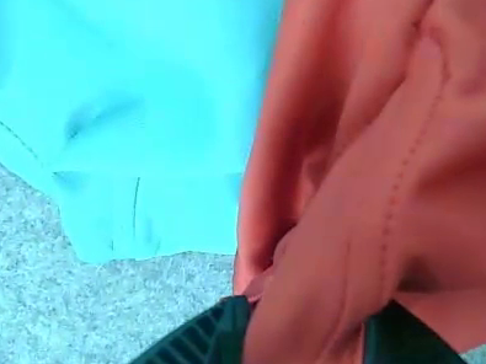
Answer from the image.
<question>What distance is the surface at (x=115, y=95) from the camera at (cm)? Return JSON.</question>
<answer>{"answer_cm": 17.8}</answer>
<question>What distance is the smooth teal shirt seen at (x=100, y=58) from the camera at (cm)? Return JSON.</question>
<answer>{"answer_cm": 17.0}</answer>
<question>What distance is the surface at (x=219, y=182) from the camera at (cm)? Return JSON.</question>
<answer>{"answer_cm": 19.3}</answer>
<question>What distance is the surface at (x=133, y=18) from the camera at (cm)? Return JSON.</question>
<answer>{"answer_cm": 15.5}</answer>
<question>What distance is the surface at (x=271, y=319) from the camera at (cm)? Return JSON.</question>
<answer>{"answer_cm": 12.0}</answer>
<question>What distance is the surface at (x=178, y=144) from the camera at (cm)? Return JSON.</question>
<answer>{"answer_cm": 17.5}</answer>
